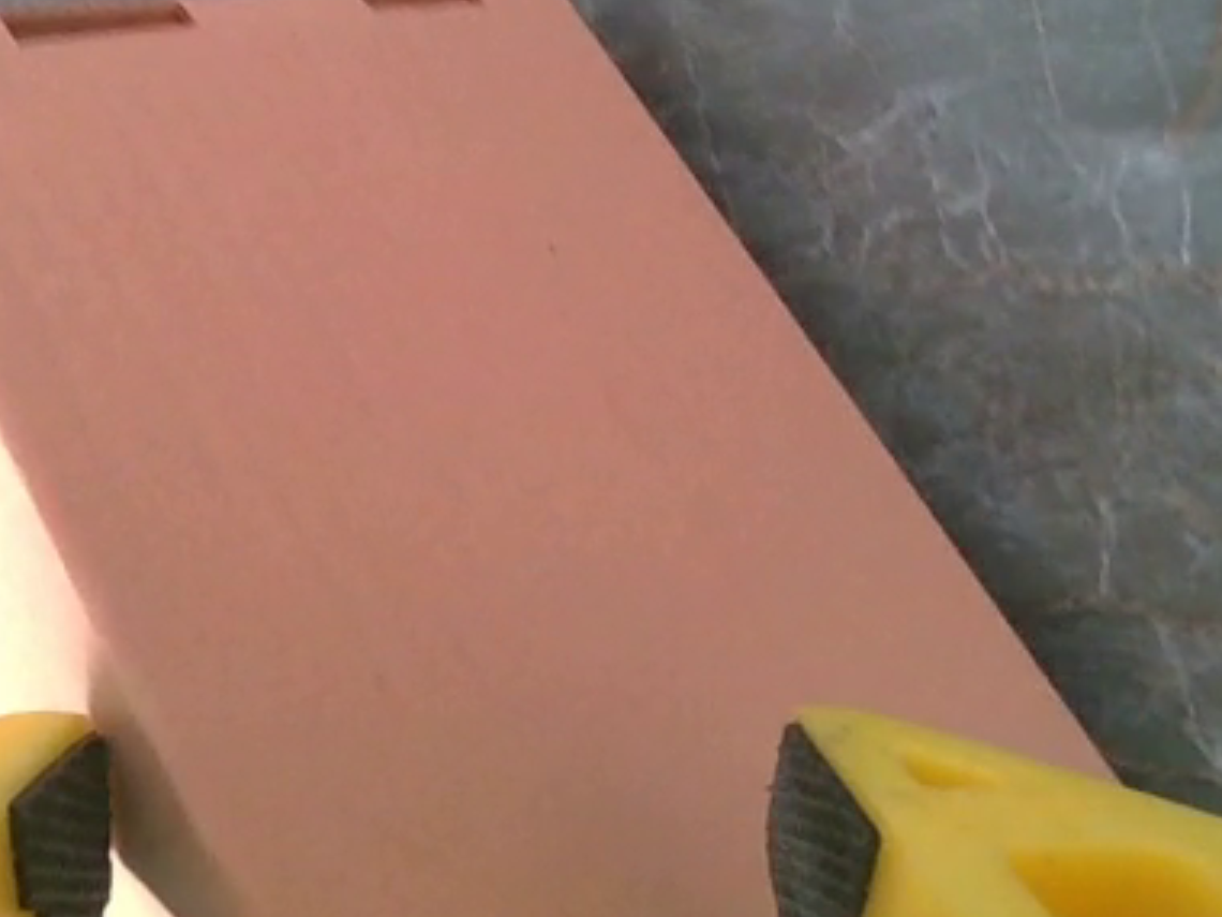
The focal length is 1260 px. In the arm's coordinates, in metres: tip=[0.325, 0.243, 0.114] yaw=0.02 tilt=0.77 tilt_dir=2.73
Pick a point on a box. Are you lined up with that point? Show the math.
Box: at (358, 500)
Going straight down, the gripper lands at: (526, 710)
Gap right in the picture ≈ -0.017 m
Gap up in the picture ≈ 0.014 m
Picture right, in the arm's axes = (cos(yaw), sin(yaw)) = (cos(0.02), sin(0.02)) = (1.000, 0.020)
Picture up, in the arm's axes = (-sin(yaw), cos(yaw)) = (-0.020, 1.000)
Move = gap right * picture right + gap up * picture up = -0.017 * (1.000, 0.020) + 0.014 * (-0.020, 1.000) = (-0.017, 0.014) m
New position = tip + move = (0.325, 0.243) + (-0.017, 0.014) = (0.308, 0.257) m
Length of the move = sqrt((-0.017)^2 + 0.014^2) = 0.022 m
Lined up (within 0.02 m)? 0.022 >= 0.02, so no
